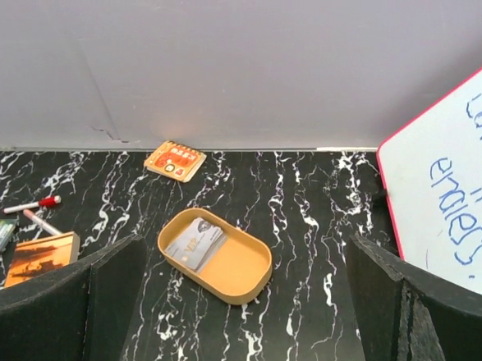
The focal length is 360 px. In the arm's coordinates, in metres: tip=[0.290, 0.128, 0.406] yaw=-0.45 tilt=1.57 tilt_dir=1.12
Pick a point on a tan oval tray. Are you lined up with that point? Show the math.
Tan oval tray: pixel (234, 276)
Where the gripper would land if it went straight down: below the image
Gap right in the image ≈ -0.074 m
Gap up in the image ≈ 0.188 m
Image right, in the arm's axes = (cos(yaw), sin(yaw)) = (cos(-0.45), sin(-0.45)) = (0.900, -0.435)
Image up, in the arm's axes = (-sin(yaw), cos(yaw)) = (0.435, 0.900)
Move = gap right · image right + gap up · image up = -0.074 · (0.900, -0.435) + 0.188 · (0.435, 0.900) = (0.015, 0.201) m
Target = tip + move = (0.290, 0.128) + (0.015, 0.201) = (0.305, 0.329) m
Distance to move = √(0.015² + 0.201²) = 0.202 m
Lined up (within 0.02 m)? 0.202 ≥ 0.02, so no
